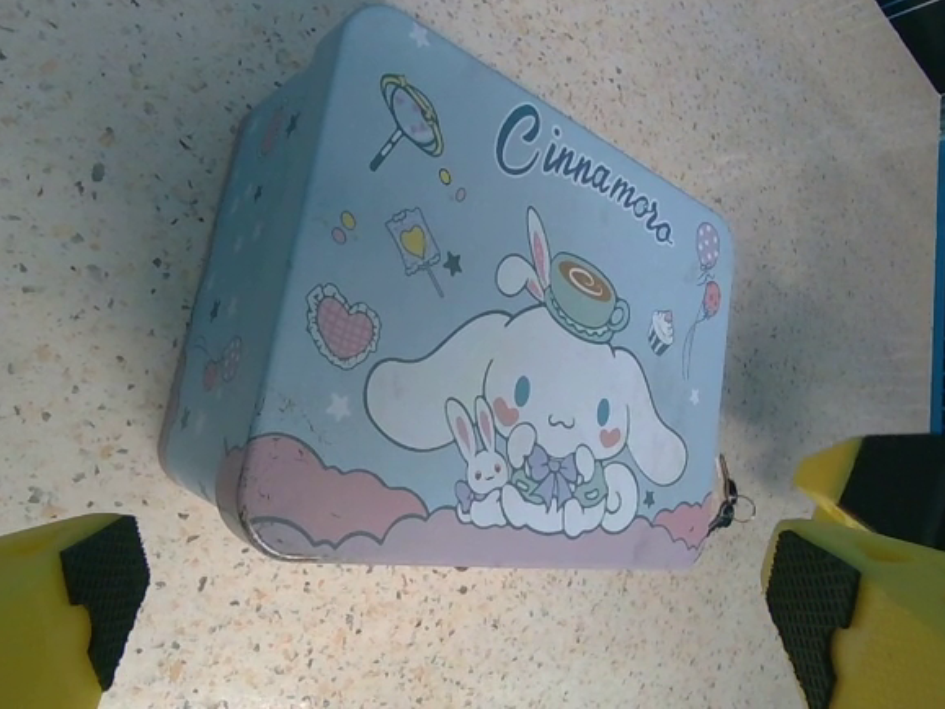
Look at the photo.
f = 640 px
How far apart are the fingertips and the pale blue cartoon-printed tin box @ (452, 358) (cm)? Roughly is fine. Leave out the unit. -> 7
